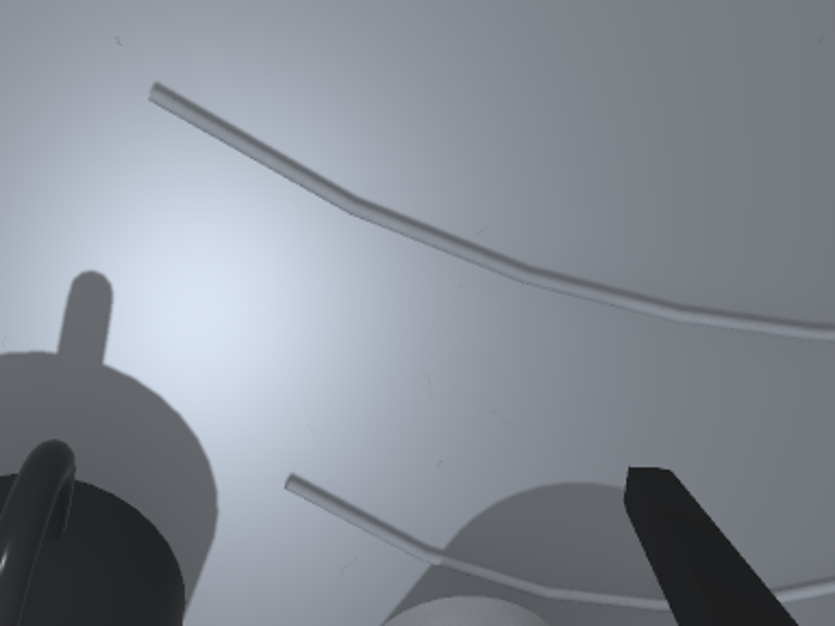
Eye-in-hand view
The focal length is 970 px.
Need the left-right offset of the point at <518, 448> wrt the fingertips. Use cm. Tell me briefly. Probably 6.7cm to the right.
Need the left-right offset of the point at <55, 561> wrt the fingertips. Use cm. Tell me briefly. Probably 5.3cm to the left.
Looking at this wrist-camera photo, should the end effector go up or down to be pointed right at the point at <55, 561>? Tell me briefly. Looks like down.
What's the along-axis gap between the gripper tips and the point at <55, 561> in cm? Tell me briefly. 8.5cm.
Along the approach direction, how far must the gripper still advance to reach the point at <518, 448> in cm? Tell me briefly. Approximately 12.1cm.
